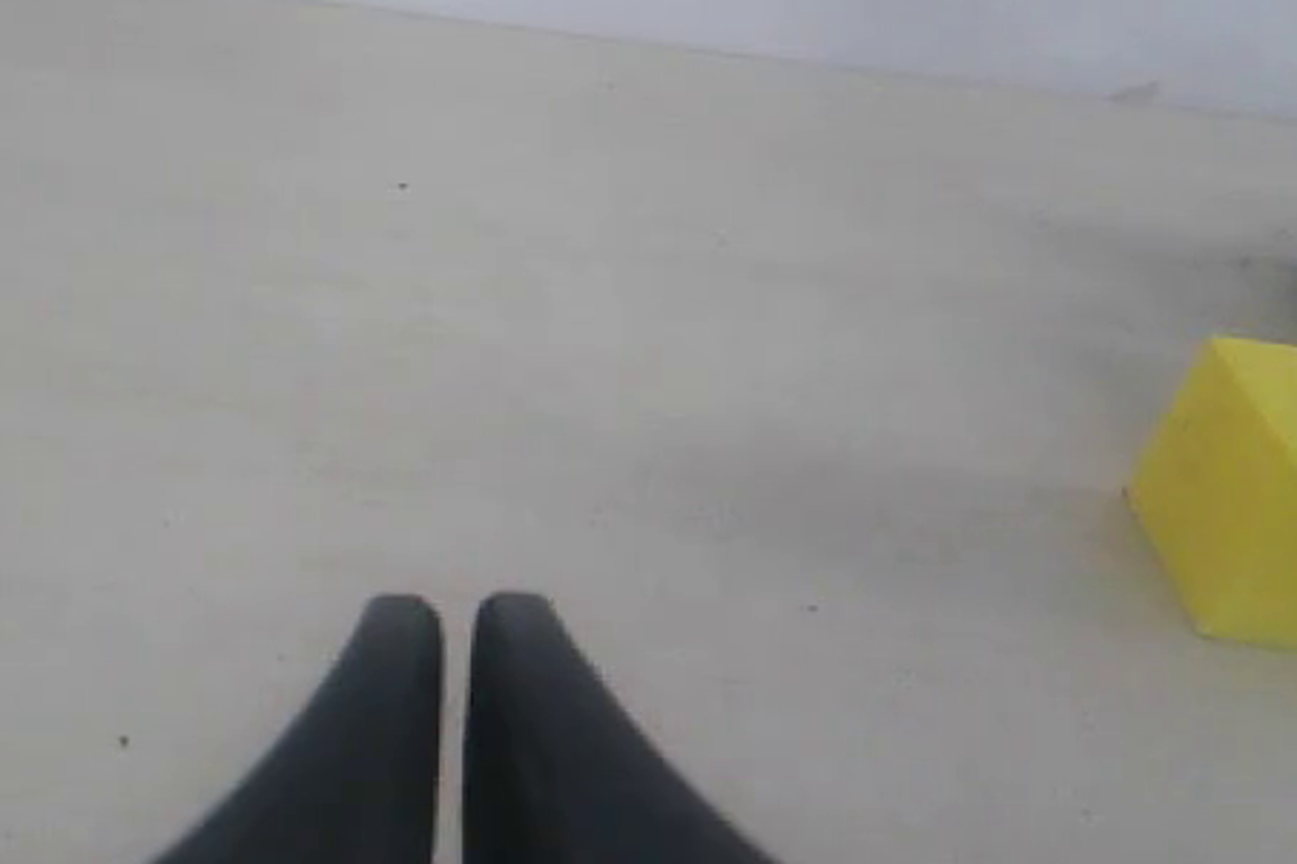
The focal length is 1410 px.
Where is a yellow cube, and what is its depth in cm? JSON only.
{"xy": [1266, 477], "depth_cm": 36.7}
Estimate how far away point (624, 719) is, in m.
0.093
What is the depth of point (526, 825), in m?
0.081
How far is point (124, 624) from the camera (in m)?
0.340
